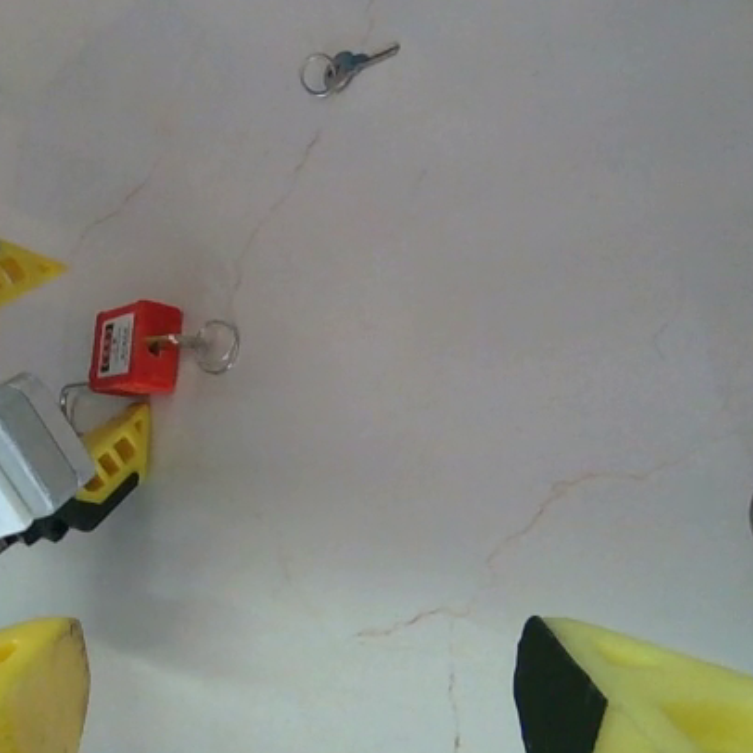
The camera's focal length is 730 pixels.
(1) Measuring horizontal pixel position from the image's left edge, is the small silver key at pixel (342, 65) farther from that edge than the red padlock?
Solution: yes
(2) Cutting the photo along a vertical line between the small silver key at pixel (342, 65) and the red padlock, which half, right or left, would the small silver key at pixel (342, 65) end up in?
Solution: right
